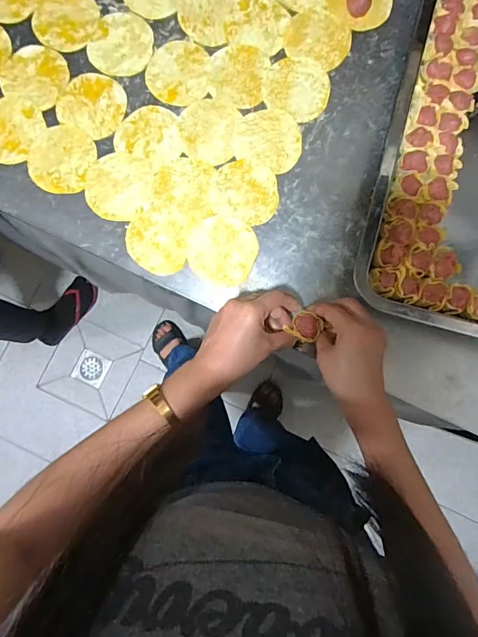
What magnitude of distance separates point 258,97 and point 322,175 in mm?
127

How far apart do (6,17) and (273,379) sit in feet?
3.454

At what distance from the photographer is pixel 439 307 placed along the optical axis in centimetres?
45.5

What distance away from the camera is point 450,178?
464 mm

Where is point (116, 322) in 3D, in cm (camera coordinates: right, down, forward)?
(-38.5, 1.1, 128.6)

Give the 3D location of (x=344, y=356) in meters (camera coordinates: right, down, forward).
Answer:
(0.103, 0.037, 0.401)

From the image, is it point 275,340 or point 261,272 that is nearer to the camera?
point 275,340

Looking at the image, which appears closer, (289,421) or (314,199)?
(314,199)

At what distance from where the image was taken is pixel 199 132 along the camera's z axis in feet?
1.645

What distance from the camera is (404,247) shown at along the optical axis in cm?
45.8

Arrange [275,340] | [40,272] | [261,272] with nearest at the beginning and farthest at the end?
[275,340]
[261,272]
[40,272]

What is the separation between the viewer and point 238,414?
4.111 ft

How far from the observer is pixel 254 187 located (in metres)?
0.494

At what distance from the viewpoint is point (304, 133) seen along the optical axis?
50.0cm

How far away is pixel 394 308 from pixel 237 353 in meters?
0.175

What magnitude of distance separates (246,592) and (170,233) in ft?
1.273

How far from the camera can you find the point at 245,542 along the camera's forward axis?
0.210m

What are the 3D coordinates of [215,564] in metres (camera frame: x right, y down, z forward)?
(-0.011, 0.116, 0.196)

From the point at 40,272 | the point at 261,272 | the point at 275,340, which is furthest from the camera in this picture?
the point at 40,272

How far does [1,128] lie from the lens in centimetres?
49.5

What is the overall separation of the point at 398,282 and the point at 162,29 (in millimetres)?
429

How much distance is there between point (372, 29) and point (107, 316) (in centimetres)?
102.9
